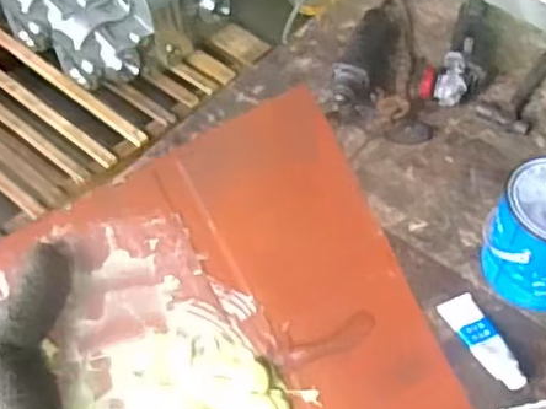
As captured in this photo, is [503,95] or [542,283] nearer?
[542,283]

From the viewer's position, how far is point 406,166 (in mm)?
1247

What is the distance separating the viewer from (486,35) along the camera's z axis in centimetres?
137.9

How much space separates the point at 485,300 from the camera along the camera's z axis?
1115mm

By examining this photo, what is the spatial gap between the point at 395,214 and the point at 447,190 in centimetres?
9.6

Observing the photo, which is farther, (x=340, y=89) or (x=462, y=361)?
(x=340, y=89)

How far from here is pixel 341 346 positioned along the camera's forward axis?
1.217ft

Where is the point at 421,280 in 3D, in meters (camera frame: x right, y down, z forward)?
(0.213, 0.110, 1.137)

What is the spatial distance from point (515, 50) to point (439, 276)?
0.516m

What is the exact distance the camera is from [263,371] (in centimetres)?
36.7

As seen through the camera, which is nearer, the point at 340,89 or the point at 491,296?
the point at 491,296

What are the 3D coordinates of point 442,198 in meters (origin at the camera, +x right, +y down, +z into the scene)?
(0.260, -0.009, 1.210)

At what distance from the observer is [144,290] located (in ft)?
1.264

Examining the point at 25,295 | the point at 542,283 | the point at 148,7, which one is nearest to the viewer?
the point at 25,295

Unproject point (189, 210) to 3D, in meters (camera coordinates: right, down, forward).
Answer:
(-0.040, 0.003, 0.396)

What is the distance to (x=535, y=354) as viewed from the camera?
106.7 cm

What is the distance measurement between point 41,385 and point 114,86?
59.04 inches

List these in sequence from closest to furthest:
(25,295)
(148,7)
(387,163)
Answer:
(25,295), (387,163), (148,7)

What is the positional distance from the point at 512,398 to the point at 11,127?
1212mm

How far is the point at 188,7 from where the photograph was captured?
1.830 metres

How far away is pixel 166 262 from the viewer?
1.277ft

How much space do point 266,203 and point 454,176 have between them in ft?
2.930

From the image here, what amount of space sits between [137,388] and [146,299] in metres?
0.041
